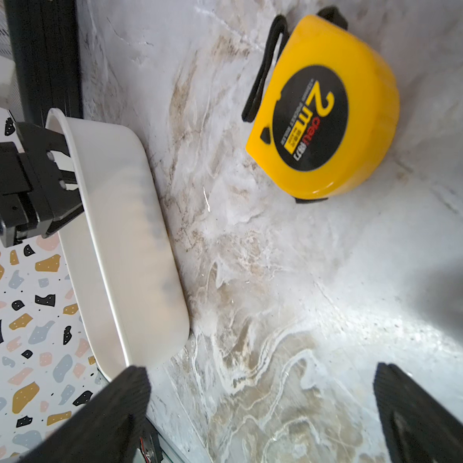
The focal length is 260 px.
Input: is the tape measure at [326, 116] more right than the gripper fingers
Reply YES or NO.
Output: YES
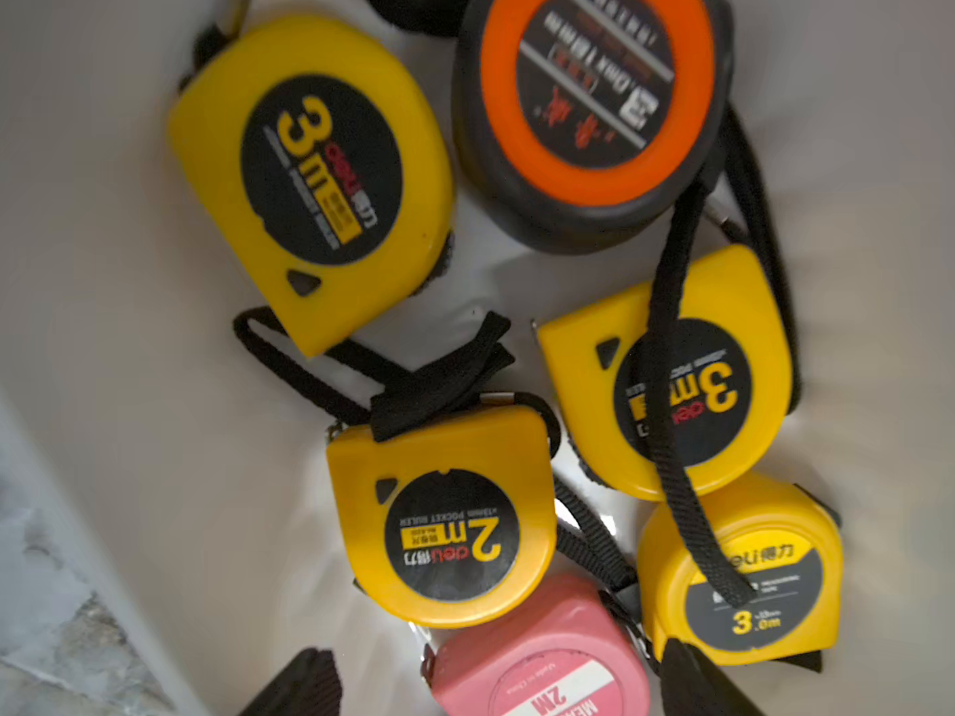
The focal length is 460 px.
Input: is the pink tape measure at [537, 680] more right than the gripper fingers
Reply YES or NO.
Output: YES
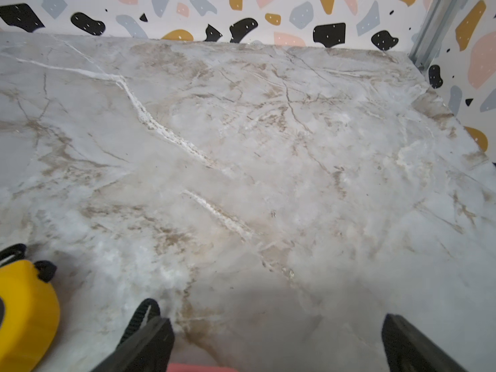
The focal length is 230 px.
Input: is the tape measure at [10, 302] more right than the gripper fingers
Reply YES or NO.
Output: NO
